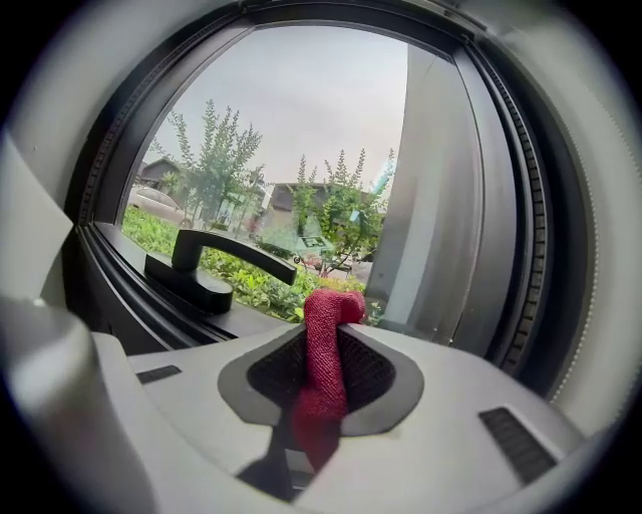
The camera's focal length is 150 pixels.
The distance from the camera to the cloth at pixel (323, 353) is 3 in.
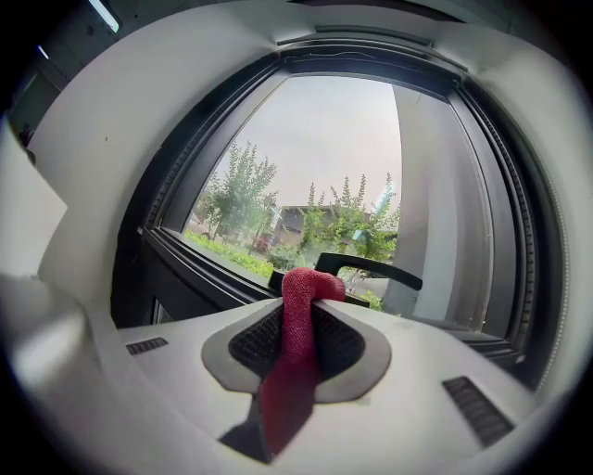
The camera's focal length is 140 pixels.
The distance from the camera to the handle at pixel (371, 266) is 6 in.
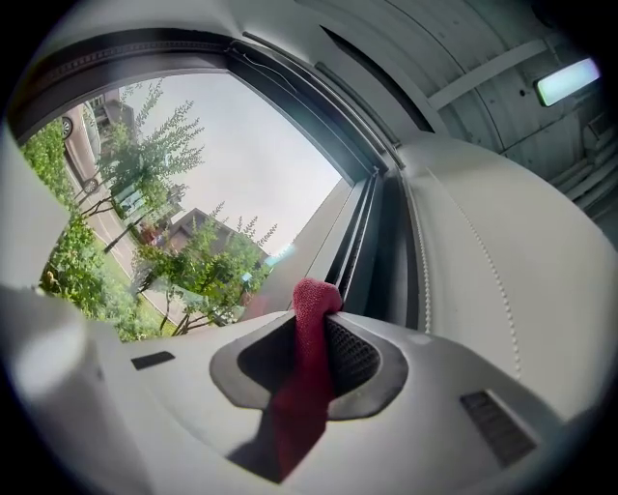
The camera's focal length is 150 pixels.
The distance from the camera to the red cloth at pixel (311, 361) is 3 in.
